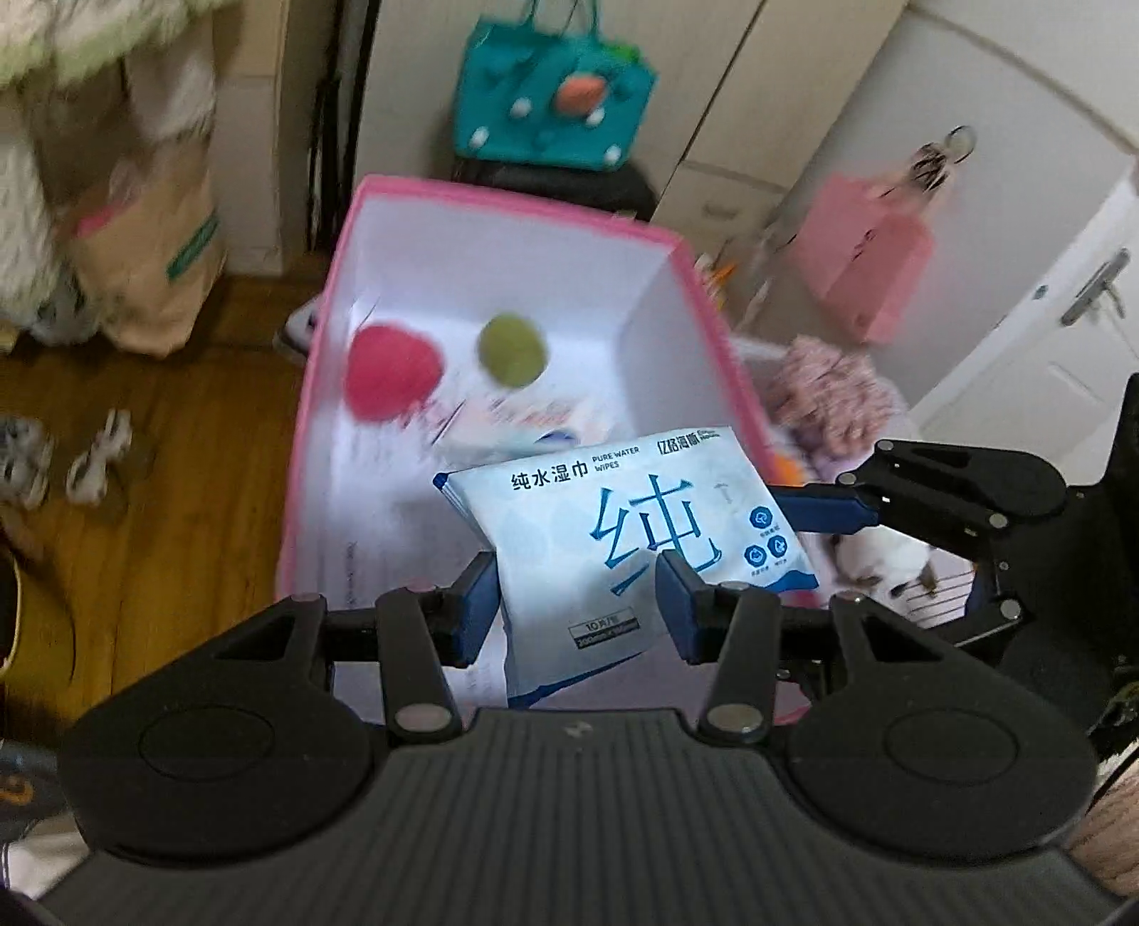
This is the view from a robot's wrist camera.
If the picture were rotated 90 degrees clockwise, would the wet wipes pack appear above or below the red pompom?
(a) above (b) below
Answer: (b)
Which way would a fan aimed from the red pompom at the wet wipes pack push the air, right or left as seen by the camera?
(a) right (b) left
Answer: (a)
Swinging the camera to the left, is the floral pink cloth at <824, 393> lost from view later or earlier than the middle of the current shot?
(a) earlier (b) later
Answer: (a)
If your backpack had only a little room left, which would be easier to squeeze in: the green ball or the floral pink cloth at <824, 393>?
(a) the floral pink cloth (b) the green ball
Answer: (b)
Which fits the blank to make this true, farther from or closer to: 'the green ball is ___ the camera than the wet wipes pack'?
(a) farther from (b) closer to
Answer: (a)
